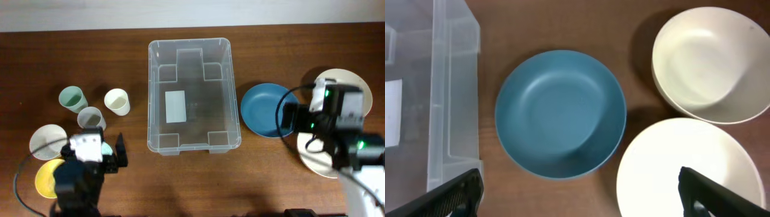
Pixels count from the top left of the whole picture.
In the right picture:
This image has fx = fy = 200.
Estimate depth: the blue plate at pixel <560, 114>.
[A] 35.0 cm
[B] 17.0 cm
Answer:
A
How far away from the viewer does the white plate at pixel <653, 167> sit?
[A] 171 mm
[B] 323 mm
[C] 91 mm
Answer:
B
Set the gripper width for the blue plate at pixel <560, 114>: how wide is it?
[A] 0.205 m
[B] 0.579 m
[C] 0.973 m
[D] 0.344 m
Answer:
A
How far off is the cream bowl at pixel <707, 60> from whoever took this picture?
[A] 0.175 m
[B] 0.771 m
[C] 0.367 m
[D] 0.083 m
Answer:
C
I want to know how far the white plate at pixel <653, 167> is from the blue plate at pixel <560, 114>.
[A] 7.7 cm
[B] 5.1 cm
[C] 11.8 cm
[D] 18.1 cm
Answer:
D
